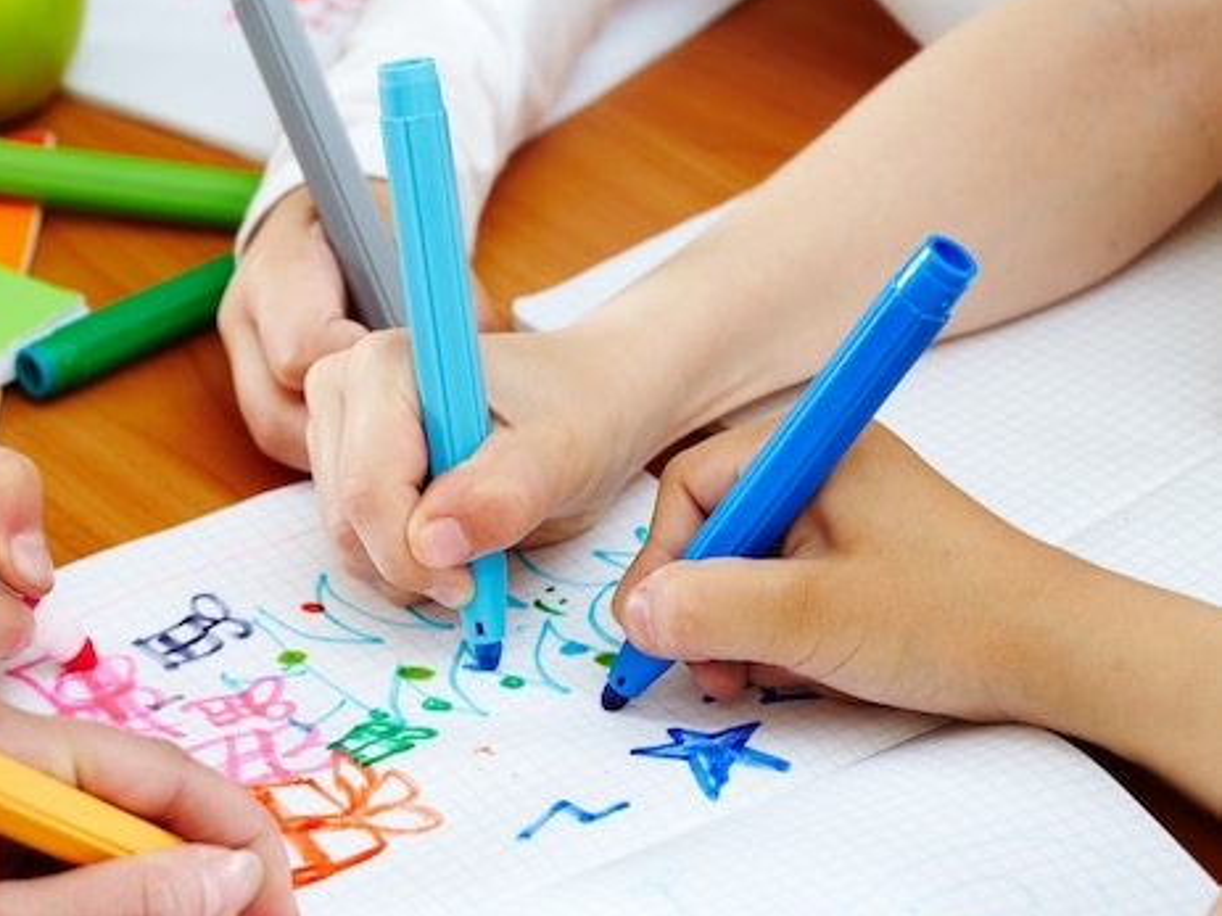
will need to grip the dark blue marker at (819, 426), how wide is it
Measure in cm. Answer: 1.5 centimeters
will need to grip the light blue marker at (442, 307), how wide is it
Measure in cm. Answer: 1.3 centimeters
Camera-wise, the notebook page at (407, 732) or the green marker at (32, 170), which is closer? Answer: the notebook page
